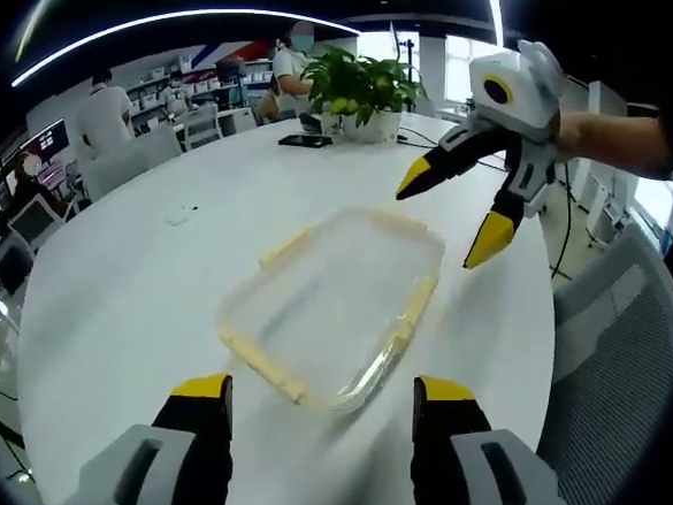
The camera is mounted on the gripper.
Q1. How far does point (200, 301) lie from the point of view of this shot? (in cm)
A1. 22.9

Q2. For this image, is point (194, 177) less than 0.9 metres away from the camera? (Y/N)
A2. Y

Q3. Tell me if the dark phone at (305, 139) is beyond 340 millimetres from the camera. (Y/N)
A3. Y

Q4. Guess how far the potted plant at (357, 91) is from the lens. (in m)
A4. 0.606

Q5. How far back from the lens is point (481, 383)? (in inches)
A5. 6.4

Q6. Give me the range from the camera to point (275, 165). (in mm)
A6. 551

